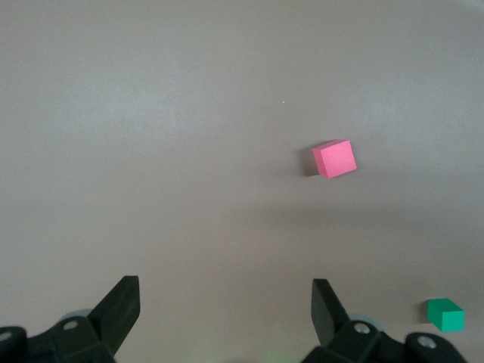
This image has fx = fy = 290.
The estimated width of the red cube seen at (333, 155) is 2.8 in.
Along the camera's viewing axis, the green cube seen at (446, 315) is 25.3 in out.
